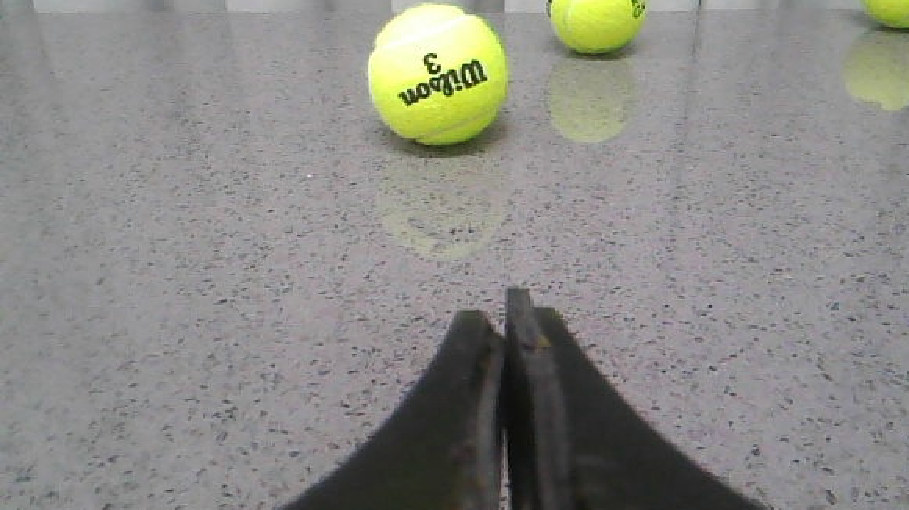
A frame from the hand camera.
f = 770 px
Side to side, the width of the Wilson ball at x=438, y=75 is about 0.07 m.
